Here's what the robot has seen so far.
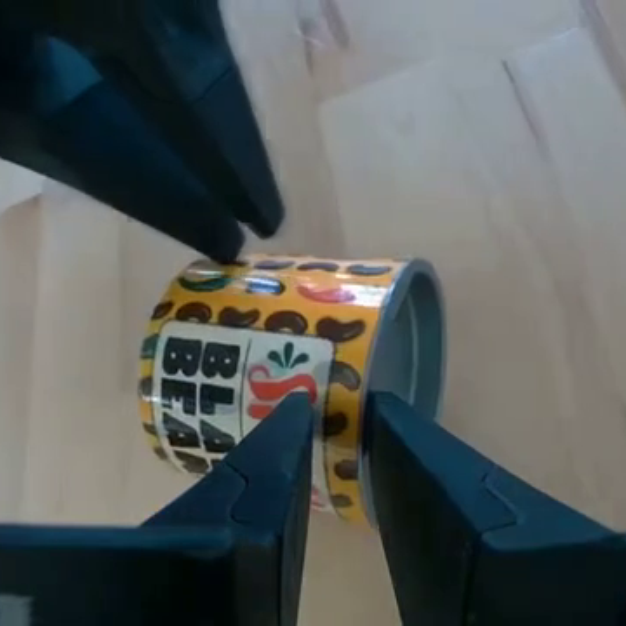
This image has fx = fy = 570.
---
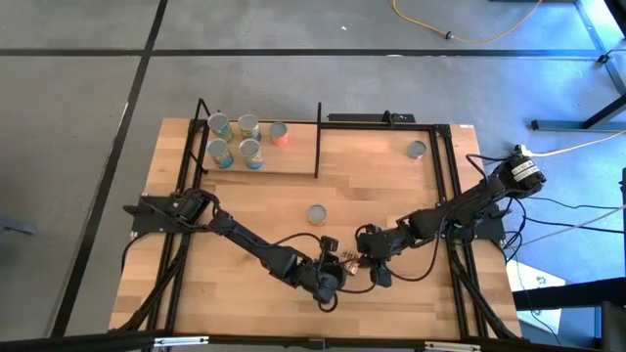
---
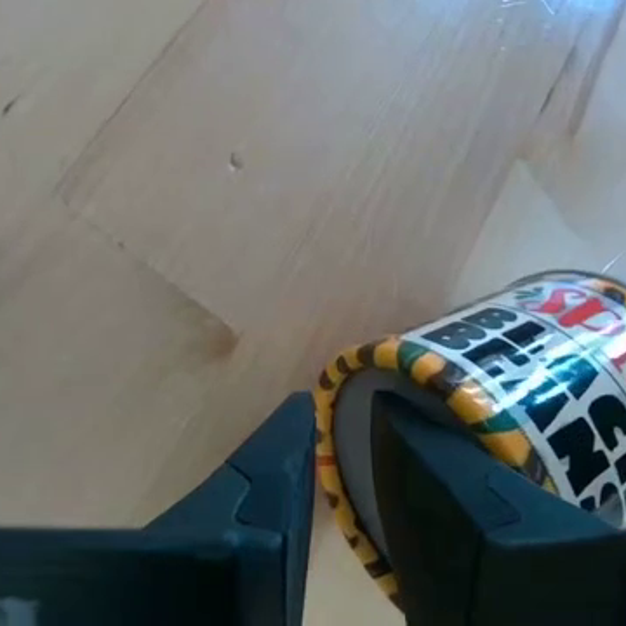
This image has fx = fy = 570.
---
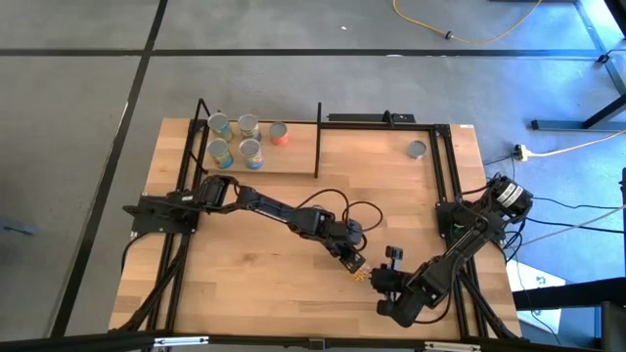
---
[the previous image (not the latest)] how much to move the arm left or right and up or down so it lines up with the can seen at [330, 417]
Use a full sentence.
Before approaching the can seen at [330, 417], the arm must first move 0.001 meters left and 0.003 meters down.

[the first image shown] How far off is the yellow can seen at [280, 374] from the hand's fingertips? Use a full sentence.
The straight-line distance between the gripper tips and the yellow can seen at [280, 374] is 0.014 meters.

